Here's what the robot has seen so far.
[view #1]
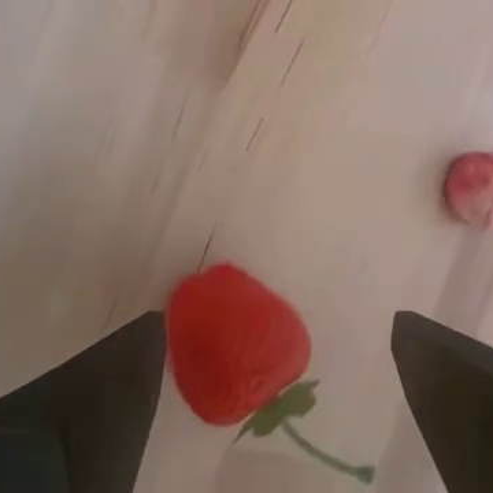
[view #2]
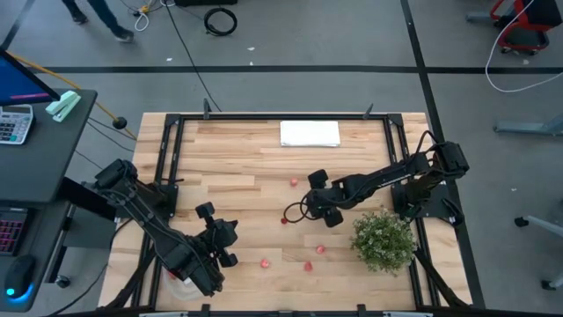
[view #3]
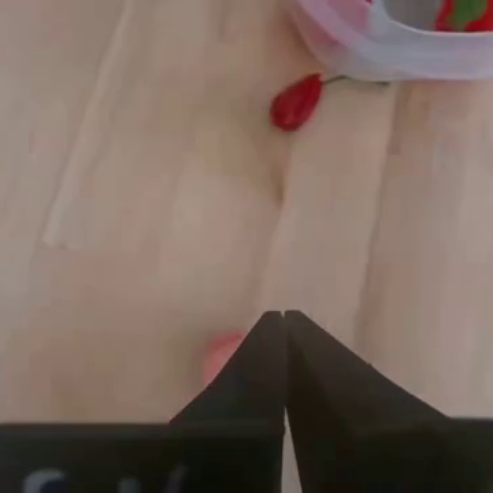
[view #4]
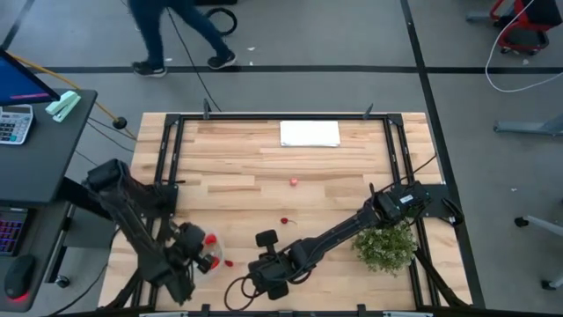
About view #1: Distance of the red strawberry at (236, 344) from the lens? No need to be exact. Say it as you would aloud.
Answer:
Eleven centimetres
